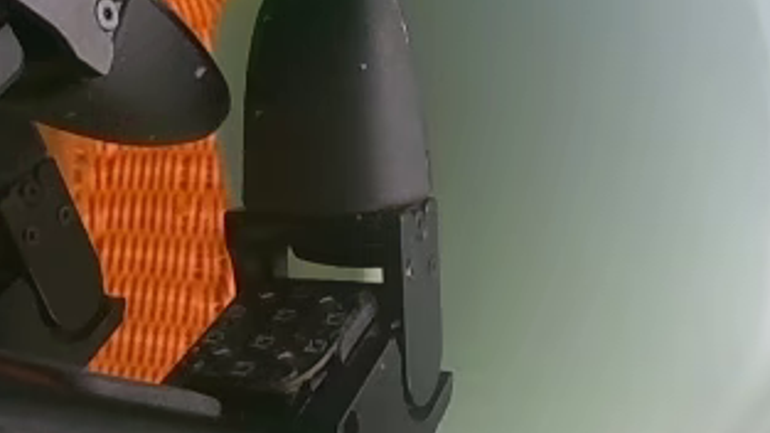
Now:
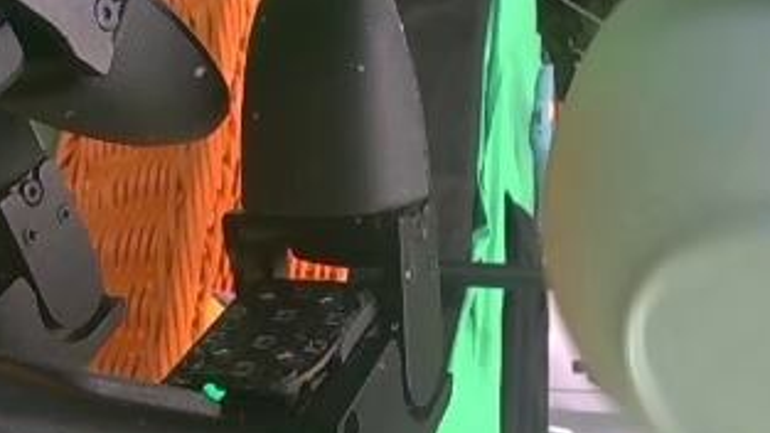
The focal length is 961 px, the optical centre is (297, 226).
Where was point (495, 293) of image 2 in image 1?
hidden
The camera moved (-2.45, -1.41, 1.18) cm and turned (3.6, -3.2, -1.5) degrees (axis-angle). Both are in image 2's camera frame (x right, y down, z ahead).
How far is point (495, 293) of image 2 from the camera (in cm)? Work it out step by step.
In image 1: hidden, so can't triangulate
Estimated depth ≈ 106.5 cm
